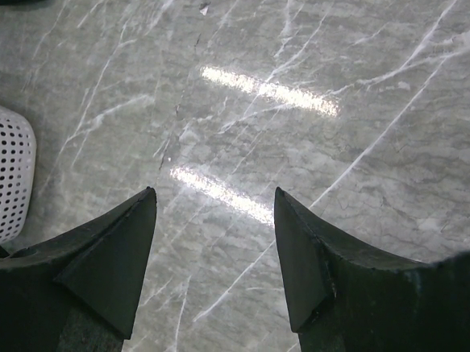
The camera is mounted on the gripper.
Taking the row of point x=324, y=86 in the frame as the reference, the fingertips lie below it.
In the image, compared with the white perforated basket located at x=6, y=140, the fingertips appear lower.
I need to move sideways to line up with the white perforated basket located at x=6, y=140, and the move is 277 mm left.
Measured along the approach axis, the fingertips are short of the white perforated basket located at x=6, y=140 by 190 mm.
